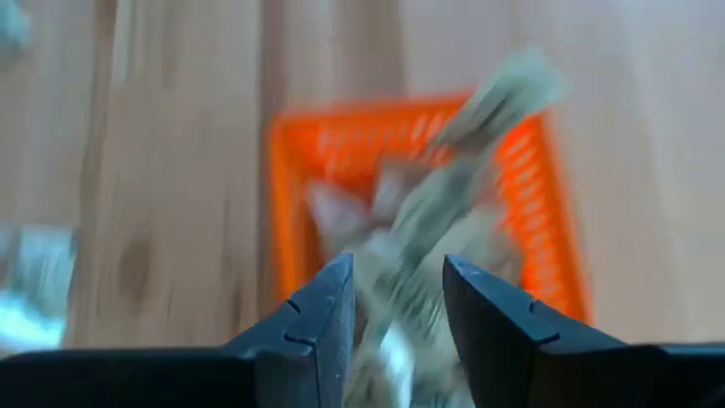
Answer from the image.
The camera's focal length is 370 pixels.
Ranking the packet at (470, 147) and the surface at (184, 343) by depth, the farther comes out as the surface at (184, 343).
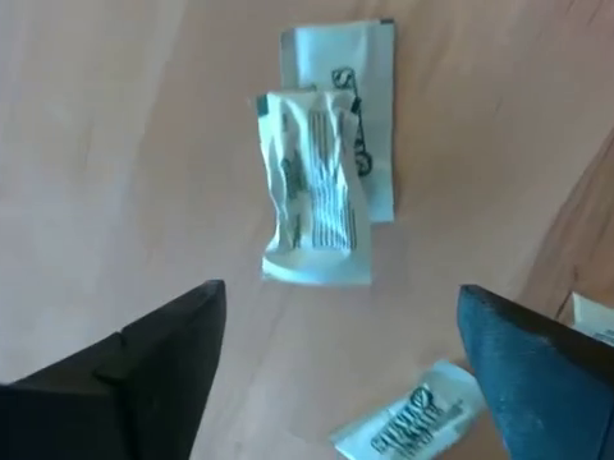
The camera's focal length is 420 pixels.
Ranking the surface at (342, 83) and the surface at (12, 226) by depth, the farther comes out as the surface at (12, 226).
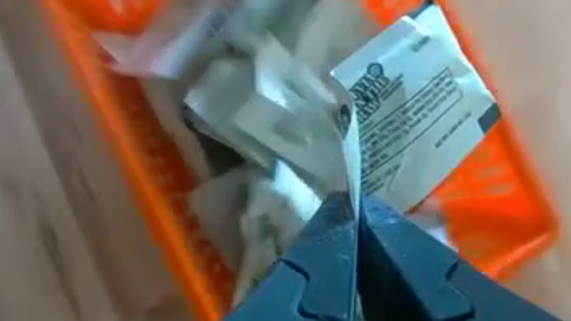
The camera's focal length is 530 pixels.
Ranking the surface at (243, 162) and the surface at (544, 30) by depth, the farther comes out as the surface at (544, 30).
